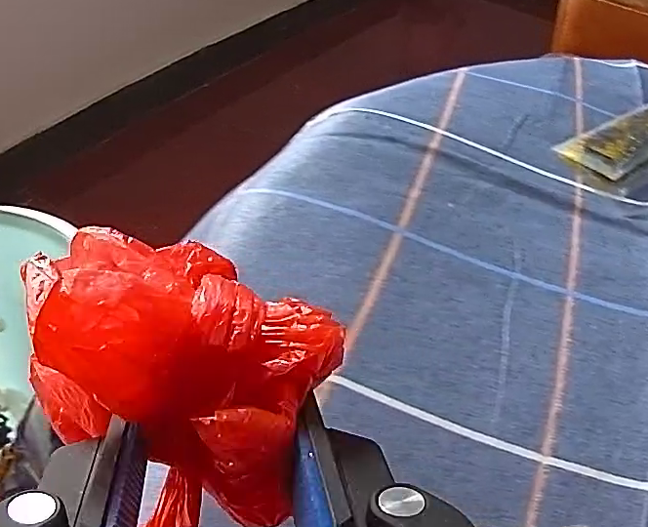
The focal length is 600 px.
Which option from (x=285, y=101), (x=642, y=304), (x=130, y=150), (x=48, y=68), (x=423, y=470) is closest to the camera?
(x=423, y=470)

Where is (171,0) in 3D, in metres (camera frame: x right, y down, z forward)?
(-0.374, -0.681, 1.415)

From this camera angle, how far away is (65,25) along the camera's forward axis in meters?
1.189

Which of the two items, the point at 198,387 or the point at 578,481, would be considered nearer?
the point at 198,387

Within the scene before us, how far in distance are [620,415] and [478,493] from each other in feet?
0.255

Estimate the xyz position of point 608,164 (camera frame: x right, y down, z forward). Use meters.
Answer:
(0.177, -0.057, 0.337)

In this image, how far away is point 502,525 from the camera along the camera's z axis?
19.5 centimetres

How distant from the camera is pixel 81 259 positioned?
11.2 centimetres

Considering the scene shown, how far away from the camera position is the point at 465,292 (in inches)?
10.83

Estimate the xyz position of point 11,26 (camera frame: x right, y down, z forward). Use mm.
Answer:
(-641, -504, 1073)

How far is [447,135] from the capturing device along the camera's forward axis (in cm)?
35.5

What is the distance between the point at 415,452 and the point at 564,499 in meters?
0.063

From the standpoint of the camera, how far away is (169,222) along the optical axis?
1.248 metres

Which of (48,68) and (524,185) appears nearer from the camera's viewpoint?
(524,185)

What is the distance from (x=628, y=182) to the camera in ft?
1.124

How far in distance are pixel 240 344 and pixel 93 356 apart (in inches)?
0.98

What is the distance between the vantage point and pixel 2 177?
3.951 ft

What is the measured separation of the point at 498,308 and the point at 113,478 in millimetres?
219

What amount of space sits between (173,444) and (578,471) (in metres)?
0.179

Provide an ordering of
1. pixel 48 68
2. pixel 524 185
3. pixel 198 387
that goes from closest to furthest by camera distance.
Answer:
1. pixel 198 387
2. pixel 524 185
3. pixel 48 68

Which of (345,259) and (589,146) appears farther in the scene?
(589,146)

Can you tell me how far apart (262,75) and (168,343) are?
1743mm

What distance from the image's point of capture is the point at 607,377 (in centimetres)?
24.5
